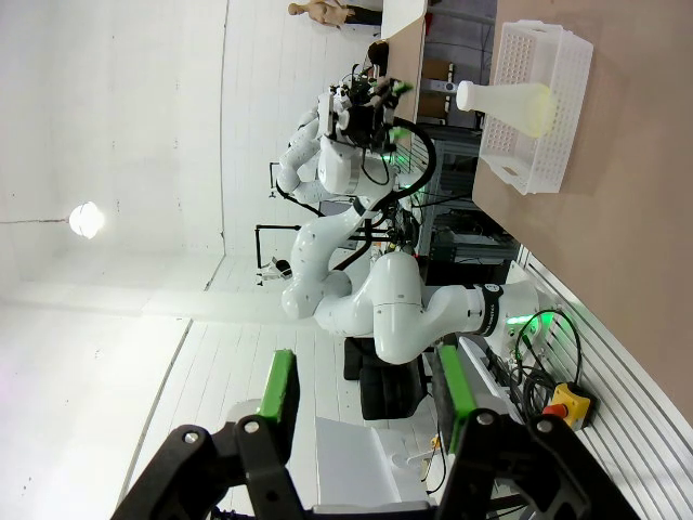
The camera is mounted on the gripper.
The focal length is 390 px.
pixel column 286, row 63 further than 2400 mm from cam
yes
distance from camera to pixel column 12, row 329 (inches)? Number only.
101.9
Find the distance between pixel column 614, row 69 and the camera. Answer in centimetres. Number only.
42.9
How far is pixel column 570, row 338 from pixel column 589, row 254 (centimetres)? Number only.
29.4
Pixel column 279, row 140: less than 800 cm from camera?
yes
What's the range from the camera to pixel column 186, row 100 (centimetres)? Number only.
349.9
